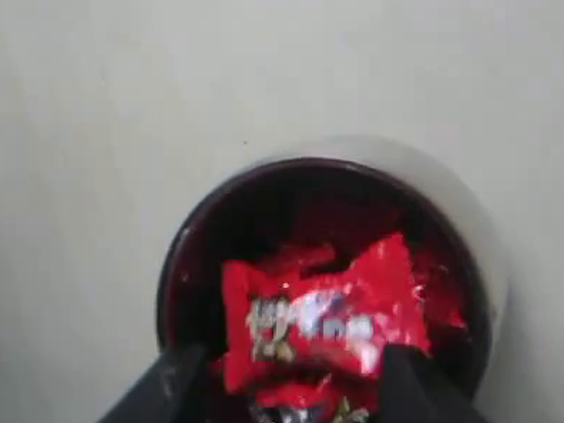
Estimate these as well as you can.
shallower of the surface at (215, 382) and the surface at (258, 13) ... The surface at (215, 382)
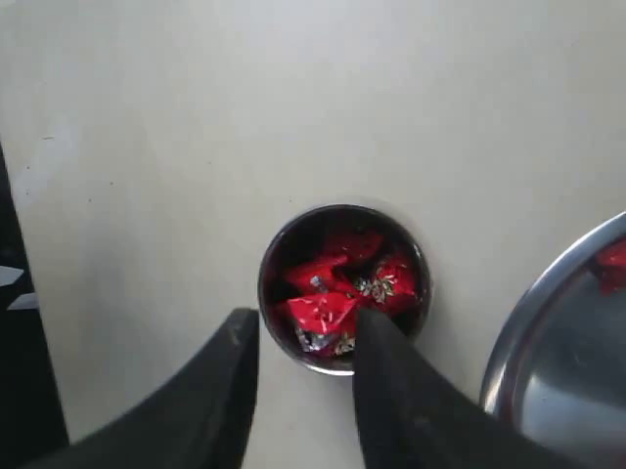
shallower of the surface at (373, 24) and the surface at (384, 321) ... The surface at (384, 321)
